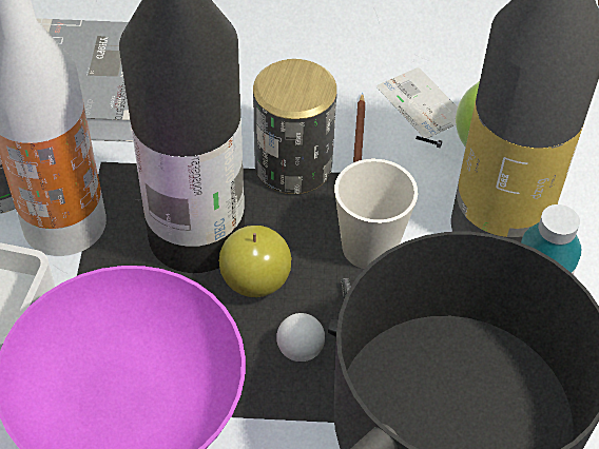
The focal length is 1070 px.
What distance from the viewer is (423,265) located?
0.854m

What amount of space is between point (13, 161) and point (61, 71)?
0.312ft

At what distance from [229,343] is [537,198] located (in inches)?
11.03

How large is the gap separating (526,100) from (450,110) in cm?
27.5

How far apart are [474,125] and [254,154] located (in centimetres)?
22.5

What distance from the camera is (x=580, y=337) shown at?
82.4 cm

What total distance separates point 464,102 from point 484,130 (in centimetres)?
15.3

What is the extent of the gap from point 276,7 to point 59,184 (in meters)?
0.391

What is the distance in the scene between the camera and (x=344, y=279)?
929 mm

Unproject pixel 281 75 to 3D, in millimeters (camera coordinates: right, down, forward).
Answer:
(-16, -132, 941)

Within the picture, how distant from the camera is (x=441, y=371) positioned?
2.892 ft

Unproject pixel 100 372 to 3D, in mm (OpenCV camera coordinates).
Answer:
(-163, 122, 875)

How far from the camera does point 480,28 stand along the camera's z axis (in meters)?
1.148

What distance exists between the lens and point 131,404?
0.857 m

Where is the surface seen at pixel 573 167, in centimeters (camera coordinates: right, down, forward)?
(26.3, -5.5, 102.9)

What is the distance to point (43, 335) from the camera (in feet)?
2.839

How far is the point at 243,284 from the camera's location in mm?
893

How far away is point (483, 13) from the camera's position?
3.818 ft
